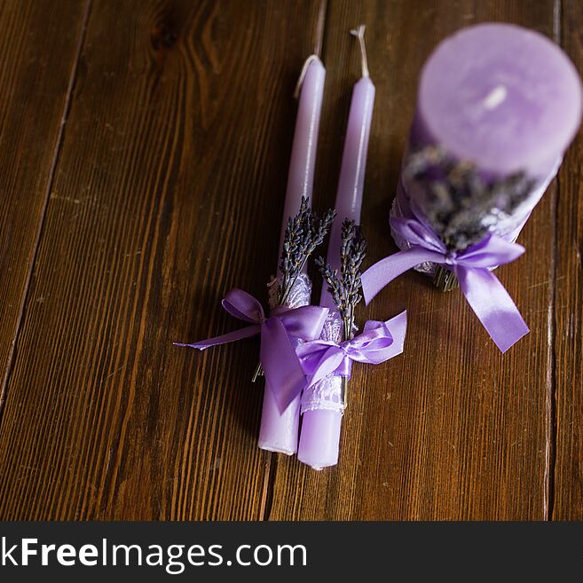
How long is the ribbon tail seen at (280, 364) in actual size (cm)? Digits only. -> 4.4
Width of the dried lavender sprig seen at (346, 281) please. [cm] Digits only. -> 1.9
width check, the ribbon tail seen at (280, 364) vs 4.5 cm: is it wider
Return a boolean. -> False
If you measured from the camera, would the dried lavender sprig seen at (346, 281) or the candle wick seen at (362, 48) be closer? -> dried lavender sprig
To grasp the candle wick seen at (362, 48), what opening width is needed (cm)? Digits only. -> 0.3
